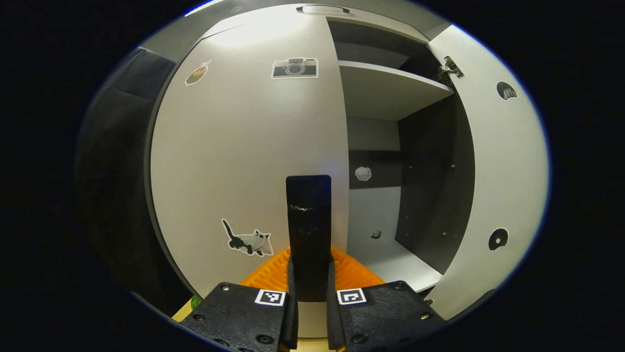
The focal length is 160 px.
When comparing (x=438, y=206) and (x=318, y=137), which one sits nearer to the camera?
(x=318, y=137)

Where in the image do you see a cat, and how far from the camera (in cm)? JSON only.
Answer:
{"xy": [248, 239], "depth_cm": 14.5}

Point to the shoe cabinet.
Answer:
(340, 14)

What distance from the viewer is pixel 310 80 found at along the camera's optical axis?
137 millimetres

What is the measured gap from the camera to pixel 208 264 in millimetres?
147

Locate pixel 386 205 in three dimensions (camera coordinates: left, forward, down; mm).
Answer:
(-226, 444, 101)

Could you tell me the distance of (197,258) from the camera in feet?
0.479

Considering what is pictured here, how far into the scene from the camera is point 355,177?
1.418ft

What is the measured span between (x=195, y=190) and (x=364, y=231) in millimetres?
454

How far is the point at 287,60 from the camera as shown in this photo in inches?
5.33

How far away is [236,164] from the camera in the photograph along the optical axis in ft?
0.461

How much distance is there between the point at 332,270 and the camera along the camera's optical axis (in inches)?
3.69

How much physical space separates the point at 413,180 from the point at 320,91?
380 millimetres

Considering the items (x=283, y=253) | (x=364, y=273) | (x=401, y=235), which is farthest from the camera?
(x=401, y=235)

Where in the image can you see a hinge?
[451,67]

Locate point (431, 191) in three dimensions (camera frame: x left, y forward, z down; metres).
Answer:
(-0.285, 0.305, 0.042)

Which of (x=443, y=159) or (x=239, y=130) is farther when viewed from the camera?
(x=443, y=159)

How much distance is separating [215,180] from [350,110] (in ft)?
1.161

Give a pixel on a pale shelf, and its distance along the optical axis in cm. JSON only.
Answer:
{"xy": [390, 90], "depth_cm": 24.2}

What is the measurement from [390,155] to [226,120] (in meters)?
0.433

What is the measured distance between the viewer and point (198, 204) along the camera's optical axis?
142 millimetres
